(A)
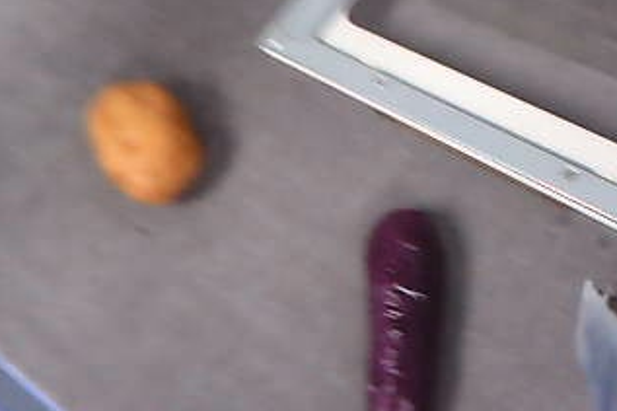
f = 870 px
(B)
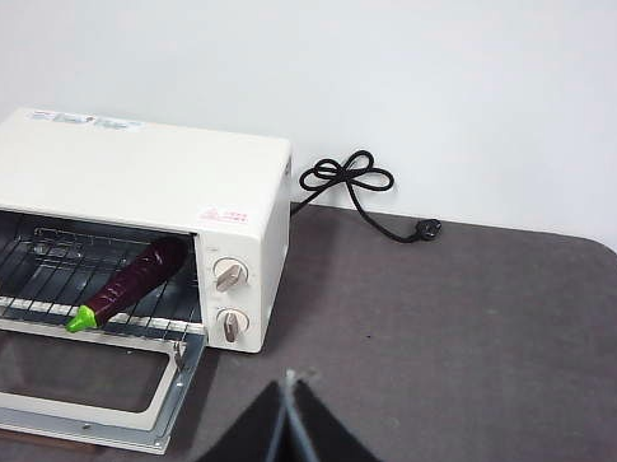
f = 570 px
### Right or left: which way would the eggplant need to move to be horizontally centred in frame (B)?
right

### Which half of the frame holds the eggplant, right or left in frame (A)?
right

